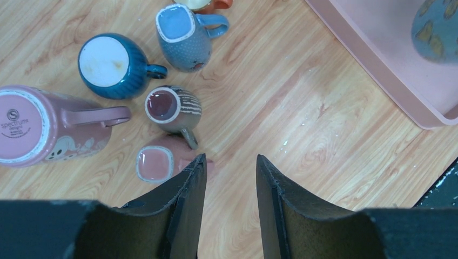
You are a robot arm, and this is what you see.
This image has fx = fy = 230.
- Suppose the pink dotted mug at pixel (x=56, y=125) gets flicked horizontally so it crosses the whole picture before leaving. Does it go left or right?
= right
- Which side of the pink dotted mug at pixel (x=56, y=125) do I put my fingers on to slide it farther from the gripper, right or left, in the camera view?
= right
